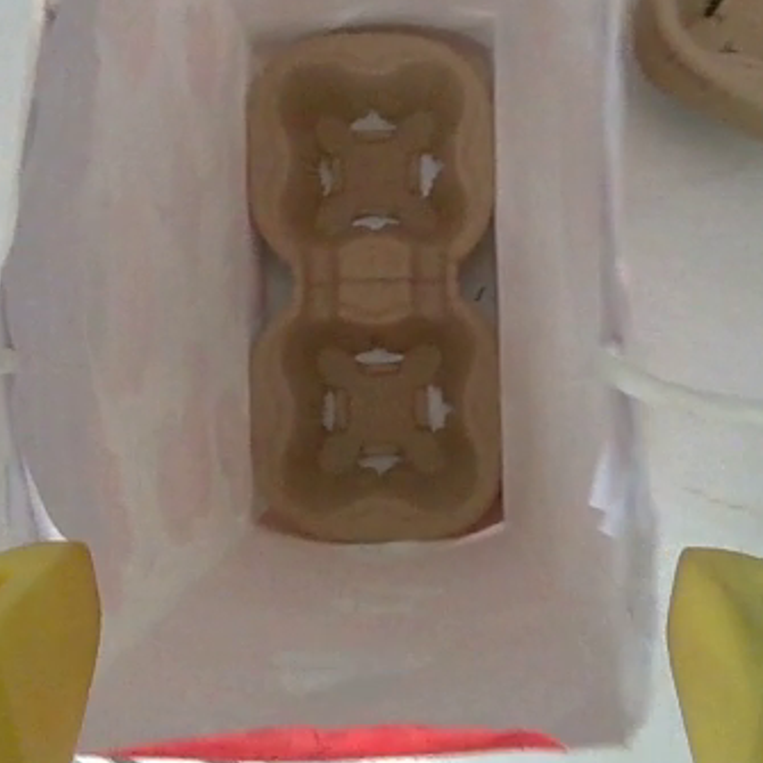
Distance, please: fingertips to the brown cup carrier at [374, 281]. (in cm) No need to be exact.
Distance is 29 cm.

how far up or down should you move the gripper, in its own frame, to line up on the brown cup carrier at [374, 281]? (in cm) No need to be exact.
Move 10 cm down.

